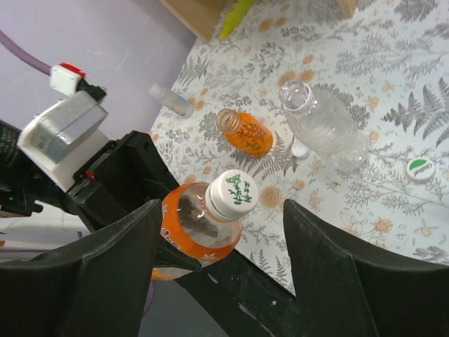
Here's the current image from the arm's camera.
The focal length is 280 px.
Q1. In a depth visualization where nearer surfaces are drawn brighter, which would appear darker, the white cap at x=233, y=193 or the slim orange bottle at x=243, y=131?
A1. The slim orange bottle.

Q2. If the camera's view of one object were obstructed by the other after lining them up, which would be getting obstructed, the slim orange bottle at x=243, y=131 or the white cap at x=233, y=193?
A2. The slim orange bottle.

